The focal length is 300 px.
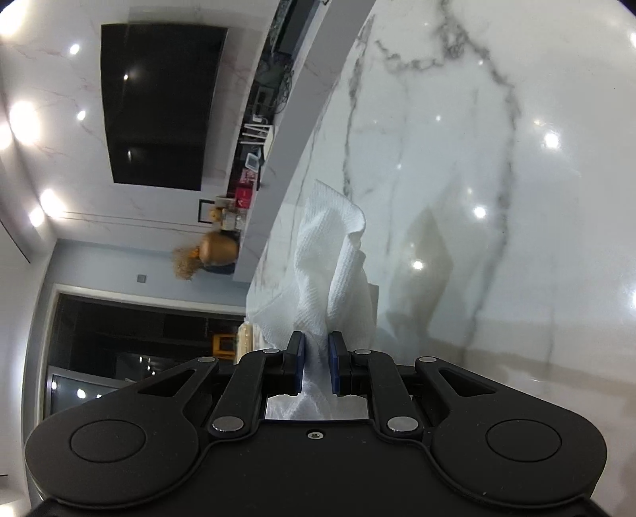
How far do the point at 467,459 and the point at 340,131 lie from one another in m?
0.37

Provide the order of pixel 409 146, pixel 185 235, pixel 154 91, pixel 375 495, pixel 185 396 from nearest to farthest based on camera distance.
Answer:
pixel 375 495 < pixel 185 396 < pixel 409 146 < pixel 154 91 < pixel 185 235

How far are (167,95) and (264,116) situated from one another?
570 mm

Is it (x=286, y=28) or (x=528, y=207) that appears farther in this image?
(x=286, y=28)

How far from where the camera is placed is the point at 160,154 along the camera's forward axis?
5.115 feet

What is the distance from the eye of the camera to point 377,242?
0.24m

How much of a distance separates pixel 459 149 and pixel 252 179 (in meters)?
1.97

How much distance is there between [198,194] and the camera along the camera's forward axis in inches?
79.42

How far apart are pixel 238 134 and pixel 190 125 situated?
0.994 ft

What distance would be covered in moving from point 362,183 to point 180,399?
0.835 feet

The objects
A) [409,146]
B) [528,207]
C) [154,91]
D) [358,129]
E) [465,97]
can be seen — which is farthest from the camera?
[154,91]

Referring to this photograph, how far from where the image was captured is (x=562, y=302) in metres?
0.09

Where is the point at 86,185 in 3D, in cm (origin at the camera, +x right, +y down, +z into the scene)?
(-179.7, -64.2, 173.8)

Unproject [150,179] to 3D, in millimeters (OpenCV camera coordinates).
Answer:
(-1119, -601, 1724)

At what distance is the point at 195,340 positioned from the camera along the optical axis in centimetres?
319.0

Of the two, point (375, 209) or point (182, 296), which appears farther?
point (182, 296)

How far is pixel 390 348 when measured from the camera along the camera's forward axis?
0.674 ft

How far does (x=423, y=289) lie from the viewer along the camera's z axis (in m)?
0.18

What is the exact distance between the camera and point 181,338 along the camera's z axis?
3.12 m

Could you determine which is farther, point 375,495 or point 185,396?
point 185,396

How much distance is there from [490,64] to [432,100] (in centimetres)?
5.9

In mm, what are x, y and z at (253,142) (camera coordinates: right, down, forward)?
(-377, -742, 1623)

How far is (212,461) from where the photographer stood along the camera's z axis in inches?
1.76
